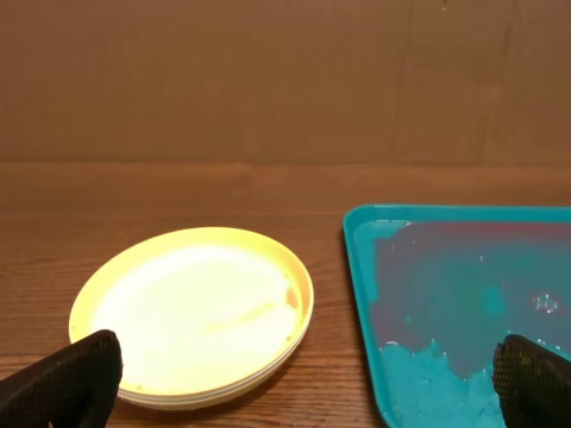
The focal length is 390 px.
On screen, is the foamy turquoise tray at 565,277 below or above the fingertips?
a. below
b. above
b. above
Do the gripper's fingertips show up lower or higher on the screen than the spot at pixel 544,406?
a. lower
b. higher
b. higher
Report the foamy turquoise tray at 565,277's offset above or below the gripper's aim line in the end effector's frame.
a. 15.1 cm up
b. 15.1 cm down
b. 15.1 cm down
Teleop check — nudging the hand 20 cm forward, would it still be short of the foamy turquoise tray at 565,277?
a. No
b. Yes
b. Yes
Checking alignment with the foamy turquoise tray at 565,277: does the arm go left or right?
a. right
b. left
a. right
